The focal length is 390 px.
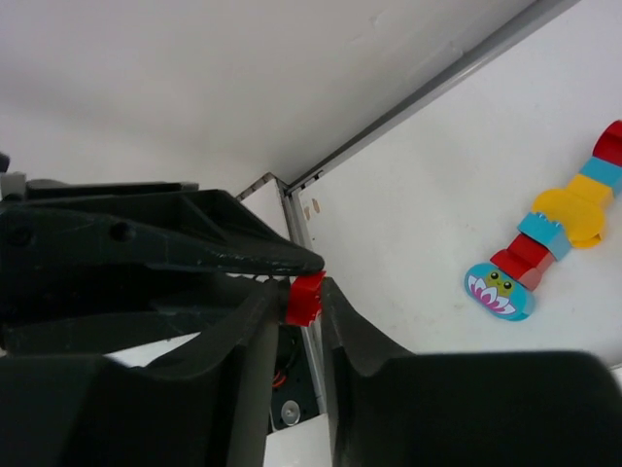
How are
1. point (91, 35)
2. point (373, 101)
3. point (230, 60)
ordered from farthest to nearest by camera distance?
1. point (373, 101)
2. point (230, 60)
3. point (91, 35)

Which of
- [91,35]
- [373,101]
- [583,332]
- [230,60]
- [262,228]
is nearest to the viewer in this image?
[262,228]

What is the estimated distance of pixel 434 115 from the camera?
0.528 metres

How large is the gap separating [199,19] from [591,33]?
0.455m

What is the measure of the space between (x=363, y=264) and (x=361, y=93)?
0.282 m

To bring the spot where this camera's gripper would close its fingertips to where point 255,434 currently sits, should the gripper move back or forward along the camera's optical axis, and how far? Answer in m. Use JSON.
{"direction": "back", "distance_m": 0.039}

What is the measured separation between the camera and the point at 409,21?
53.2 cm

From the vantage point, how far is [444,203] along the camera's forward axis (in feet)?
1.554

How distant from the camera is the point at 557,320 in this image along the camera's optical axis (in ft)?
1.187

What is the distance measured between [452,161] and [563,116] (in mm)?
126

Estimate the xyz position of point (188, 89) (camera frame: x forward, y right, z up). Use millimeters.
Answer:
(521, -170, 199)

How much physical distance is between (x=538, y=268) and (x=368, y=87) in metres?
0.386

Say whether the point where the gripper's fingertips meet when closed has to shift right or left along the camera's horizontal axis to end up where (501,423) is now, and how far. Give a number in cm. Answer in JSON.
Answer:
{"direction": "right", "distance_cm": 2.0}

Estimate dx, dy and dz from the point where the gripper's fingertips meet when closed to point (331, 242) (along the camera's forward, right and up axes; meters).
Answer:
(0.411, 0.033, 0.010)

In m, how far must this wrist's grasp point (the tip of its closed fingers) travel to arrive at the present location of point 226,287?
0.043

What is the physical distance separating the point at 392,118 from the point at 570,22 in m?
0.258

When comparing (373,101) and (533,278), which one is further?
(373,101)

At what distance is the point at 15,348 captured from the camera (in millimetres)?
145

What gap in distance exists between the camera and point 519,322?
1.249ft

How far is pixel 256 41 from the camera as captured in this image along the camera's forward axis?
1.620ft

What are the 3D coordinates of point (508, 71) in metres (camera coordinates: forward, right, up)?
(0.483, 0.249, 0.209)

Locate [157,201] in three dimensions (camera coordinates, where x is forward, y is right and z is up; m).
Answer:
(0.180, -0.073, 0.016)

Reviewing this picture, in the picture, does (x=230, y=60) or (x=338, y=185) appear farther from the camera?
(x=338, y=185)

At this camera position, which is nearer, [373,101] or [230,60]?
[230,60]

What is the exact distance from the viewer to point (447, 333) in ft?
1.373

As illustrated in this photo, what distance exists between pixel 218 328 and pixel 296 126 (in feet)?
1.878

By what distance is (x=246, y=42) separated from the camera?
491 millimetres
